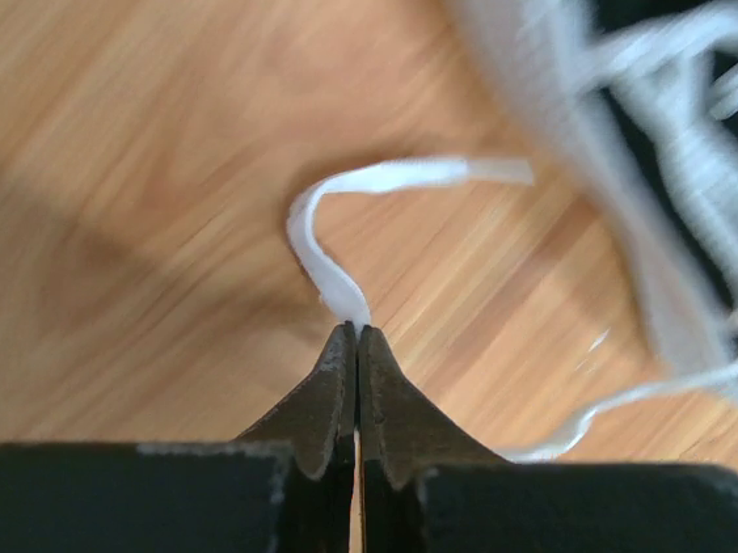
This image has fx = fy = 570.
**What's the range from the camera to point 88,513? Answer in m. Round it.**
Point 88,513 sits about 0.03 metres away.

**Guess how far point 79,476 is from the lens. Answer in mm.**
The camera is 32 millimetres from point 79,476.

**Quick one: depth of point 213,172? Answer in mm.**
About 128 millimetres.

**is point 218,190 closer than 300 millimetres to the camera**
Yes.

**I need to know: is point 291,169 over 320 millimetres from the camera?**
No.

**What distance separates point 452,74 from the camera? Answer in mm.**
It's 143 millimetres away.

